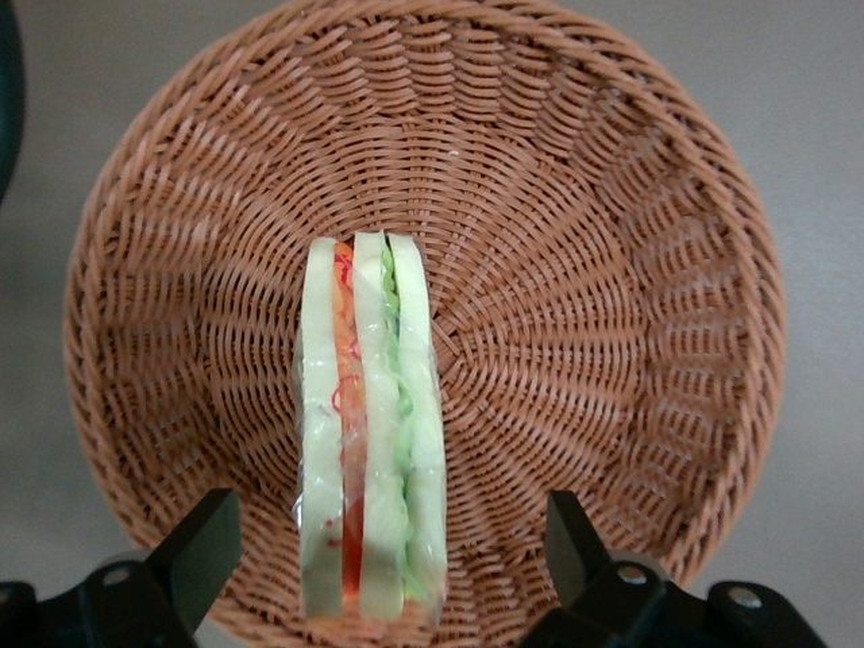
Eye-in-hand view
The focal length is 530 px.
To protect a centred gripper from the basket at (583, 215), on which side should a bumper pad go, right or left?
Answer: right
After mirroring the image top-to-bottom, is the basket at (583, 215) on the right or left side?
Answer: right
